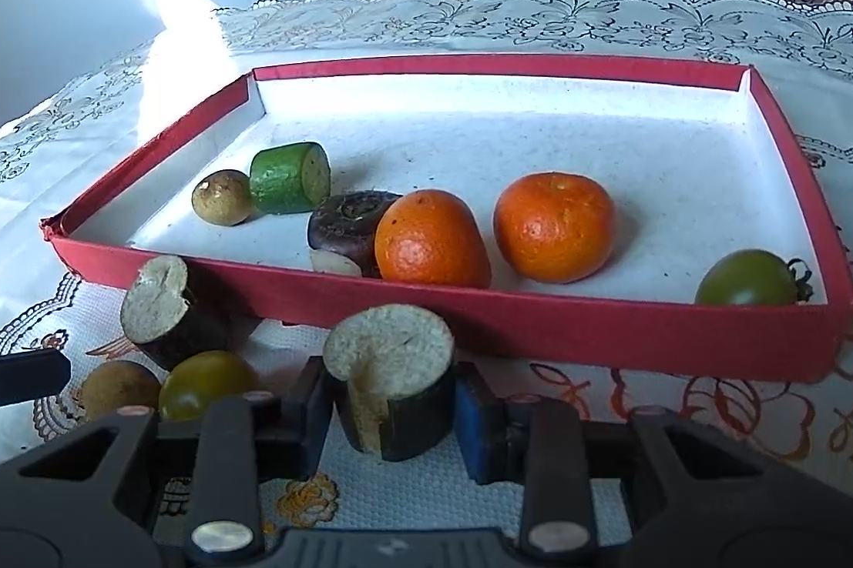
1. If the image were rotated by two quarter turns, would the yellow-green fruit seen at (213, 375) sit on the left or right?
right
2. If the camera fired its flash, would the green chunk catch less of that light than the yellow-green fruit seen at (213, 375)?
yes
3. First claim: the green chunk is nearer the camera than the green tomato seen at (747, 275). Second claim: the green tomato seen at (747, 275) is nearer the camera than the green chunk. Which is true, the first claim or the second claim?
the second claim
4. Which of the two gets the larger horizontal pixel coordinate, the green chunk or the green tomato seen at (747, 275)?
the green tomato
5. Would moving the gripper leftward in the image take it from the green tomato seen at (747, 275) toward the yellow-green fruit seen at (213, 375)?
yes
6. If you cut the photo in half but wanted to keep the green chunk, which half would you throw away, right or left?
right
